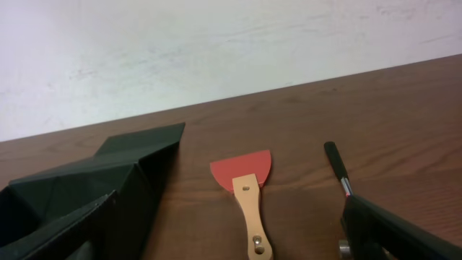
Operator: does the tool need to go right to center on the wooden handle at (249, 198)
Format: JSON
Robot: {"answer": true}
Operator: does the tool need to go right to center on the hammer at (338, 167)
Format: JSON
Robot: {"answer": true}
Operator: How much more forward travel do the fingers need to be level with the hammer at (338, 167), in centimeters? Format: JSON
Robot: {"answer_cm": 19.8}
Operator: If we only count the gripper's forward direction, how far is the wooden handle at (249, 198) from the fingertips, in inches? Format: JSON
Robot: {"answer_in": 6.4}
